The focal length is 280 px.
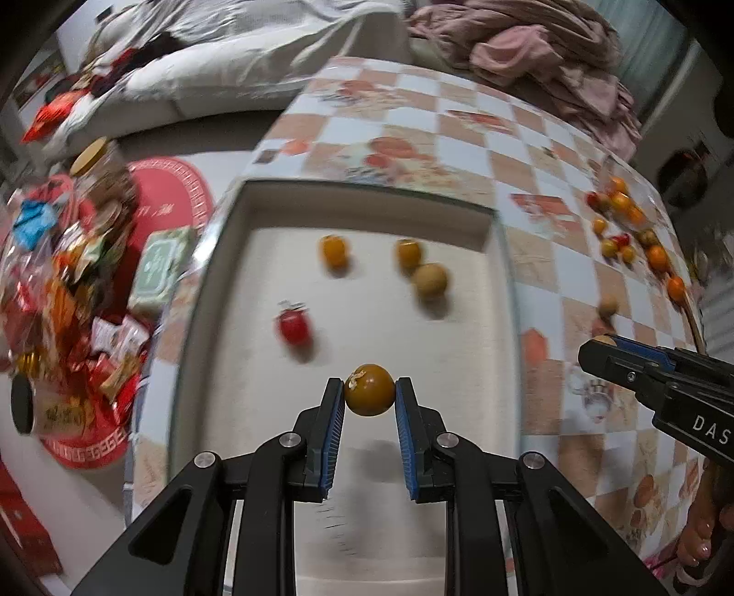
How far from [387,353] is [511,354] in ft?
0.274

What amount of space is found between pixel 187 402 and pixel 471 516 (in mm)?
167

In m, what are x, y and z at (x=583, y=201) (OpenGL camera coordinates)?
(0.290, 0.151, -0.281)

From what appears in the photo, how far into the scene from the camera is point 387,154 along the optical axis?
0.863 feet

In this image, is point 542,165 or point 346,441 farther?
point 542,165

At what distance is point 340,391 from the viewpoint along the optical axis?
0.361 ft

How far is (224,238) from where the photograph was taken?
179mm

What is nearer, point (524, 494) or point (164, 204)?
point (524, 494)

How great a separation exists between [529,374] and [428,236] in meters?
0.139

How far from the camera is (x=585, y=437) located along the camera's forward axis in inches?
6.93

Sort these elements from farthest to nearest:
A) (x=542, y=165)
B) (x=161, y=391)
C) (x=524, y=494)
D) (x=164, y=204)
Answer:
(x=164, y=204), (x=542, y=165), (x=161, y=391), (x=524, y=494)

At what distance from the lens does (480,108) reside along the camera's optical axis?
0.332m

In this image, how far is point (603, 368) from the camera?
11.4 cm

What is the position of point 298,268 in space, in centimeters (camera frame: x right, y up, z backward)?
(-5.3, 3.3, -20.4)

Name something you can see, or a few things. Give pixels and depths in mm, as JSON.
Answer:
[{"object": "dark yellow tomato", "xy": [369, 390], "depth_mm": 112}, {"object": "tan round fruit", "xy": [430, 281], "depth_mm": 184}, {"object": "red tomato", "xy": [293, 327], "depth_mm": 167}, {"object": "white tray", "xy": [478, 389], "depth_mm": 183}]

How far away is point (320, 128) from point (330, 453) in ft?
1.068

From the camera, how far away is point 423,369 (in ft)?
0.604

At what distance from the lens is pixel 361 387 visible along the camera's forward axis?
11.3 centimetres
